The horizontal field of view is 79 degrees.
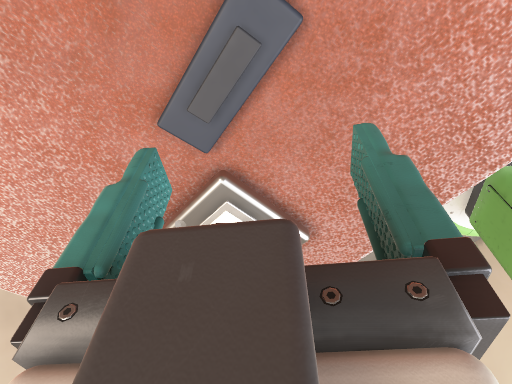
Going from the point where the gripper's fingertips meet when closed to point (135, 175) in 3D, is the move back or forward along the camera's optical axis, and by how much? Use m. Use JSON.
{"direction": "back", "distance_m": 0.023}

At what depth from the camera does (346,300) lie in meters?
0.07

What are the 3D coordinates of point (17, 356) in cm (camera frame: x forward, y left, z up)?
(6.6, 5.1, -3.5)

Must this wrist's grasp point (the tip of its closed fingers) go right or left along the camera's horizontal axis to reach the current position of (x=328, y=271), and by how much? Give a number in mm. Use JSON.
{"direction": "right", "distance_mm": 17}

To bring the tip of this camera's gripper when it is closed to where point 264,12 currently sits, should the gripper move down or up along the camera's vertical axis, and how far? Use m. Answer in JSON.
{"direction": "up", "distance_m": 0.126}

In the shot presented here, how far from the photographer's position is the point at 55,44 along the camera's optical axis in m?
0.27

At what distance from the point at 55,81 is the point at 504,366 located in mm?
1645

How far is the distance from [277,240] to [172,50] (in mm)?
270

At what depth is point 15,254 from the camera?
0.46 metres

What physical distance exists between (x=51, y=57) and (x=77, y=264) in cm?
26.6

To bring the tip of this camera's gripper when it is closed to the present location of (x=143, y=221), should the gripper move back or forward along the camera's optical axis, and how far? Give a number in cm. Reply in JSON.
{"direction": "back", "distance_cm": 2.5}

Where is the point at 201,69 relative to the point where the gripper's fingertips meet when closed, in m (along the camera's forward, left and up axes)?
(0.117, 0.048, 0.092)

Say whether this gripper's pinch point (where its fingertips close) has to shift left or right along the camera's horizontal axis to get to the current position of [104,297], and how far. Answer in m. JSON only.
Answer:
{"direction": "left", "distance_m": 0.036}

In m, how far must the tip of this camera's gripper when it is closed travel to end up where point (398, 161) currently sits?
0.07

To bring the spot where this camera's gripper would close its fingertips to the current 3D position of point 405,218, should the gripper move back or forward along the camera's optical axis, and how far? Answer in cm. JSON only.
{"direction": "back", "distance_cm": 6.3}

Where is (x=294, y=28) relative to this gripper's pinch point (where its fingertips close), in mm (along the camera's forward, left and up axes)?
(96, -32, 117)

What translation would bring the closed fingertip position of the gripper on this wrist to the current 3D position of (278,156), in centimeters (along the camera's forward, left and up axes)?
(18.5, -2.5, 2.3)

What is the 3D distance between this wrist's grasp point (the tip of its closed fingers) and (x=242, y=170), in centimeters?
19.8

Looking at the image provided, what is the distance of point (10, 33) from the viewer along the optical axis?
0.878ft

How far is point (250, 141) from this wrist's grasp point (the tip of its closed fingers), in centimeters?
17.8
